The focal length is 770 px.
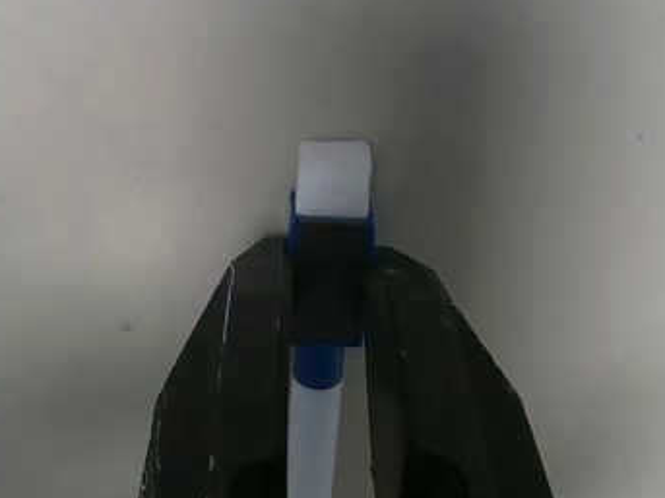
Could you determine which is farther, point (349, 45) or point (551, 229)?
point (551, 229)

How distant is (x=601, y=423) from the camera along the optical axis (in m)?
0.157

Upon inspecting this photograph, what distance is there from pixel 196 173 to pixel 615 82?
6.5 cm

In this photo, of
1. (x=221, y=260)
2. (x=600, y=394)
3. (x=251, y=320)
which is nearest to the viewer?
(x=251, y=320)

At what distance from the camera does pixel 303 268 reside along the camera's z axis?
11.5 cm

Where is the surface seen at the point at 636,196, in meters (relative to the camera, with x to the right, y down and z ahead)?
(0.050, -0.009, 0.132)

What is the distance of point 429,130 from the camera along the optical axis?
119 mm

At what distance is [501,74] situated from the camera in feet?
0.383

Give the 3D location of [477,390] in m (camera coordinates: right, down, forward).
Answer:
(0.016, 0.016, 0.090)

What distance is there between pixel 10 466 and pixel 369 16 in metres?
0.102

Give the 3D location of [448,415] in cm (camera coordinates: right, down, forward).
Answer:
(1.2, 1.8, 8.7)

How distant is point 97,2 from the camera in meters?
0.100

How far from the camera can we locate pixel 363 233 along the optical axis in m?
0.118

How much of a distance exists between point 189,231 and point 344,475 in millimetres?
57

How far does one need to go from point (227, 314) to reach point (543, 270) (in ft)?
0.202

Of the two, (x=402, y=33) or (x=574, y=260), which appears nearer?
(x=402, y=33)

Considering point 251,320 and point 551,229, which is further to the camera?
point 551,229

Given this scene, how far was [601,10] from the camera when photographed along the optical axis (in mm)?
115

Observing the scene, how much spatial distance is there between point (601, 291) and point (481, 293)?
22 millimetres

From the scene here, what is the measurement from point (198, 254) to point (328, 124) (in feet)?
0.097

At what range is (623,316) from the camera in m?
0.144

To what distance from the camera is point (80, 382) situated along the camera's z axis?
131 millimetres

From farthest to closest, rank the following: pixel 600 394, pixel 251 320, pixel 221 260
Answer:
pixel 600 394 > pixel 221 260 > pixel 251 320
